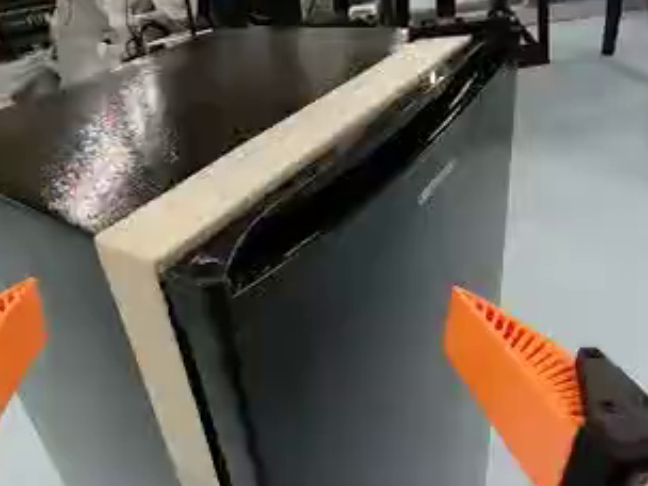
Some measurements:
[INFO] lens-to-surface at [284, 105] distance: 0.39 m
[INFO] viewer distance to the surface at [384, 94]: 0.39 m
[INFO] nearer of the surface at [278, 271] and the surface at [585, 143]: the surface at [278, 271]
